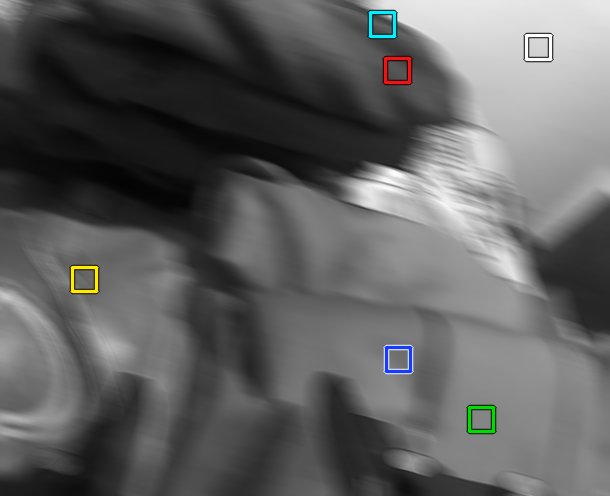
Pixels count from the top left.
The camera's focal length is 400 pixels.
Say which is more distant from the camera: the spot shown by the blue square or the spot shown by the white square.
spot shown by the white square
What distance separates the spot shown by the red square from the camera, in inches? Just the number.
8.0
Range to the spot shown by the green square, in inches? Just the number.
7.7
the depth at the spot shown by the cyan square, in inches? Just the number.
8.7
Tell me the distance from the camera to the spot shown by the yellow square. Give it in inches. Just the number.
7.6
